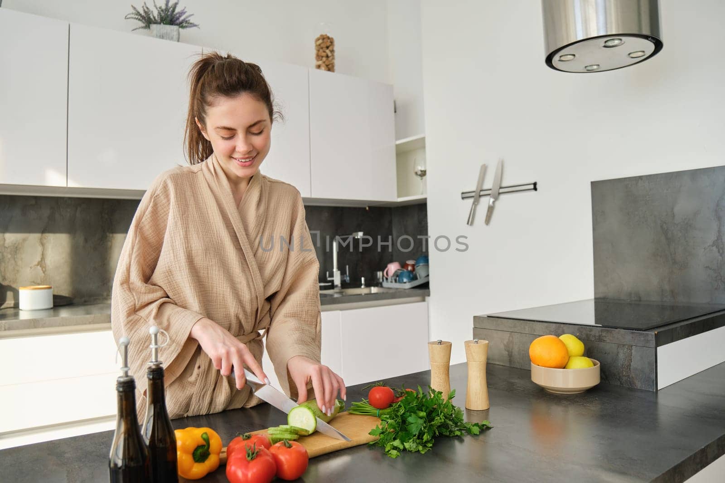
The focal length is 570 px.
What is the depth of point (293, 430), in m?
0.956
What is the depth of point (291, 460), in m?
0.820
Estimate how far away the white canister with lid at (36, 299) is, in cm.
252.7
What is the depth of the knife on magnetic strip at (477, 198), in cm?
296.5
